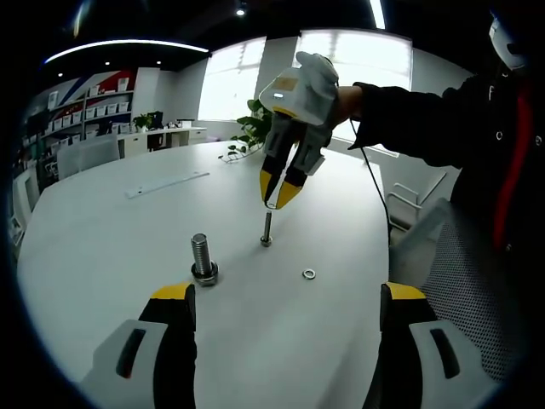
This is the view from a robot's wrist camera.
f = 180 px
Report the depth value at the point at (x=395, y=218). (in metres) Roughly is fine. 1.2 meters.
Depth check: which is nearer the camera, the point at (x=344, y=127) or the point at (x=263, y=355)? The point at (x=263, y=355).
Find the real distance, not the image one, between the point at (x=192, y=85) and the point at (x=395, y=218). (in metres) Roughly is fine. 5.3 meters.
I need the actual distance from the point at (x=344, y=127) to the point at (x=263, y=355), not the on-screen one. (in metres) Roughly is fine. 2.7 meters.
What's the distance from my viewpoint to the point at (x=153, y=141)? (in metres) Roughly is fine. 2.5 meters.
Given the point at (x=345, y=66) and the point at (x=215, y=109), return the one closer to the camera. The point at (x=345, y=66).
Length of the straight line joining the point at (x=215, y=109) and the point at (x=153, y=141)? (in metres) Roughly is fine. 1.6 meters.
How far back from the lens is the point at (x=192, y=85)? (in metres) Roughly is fine. 3.6 meters.
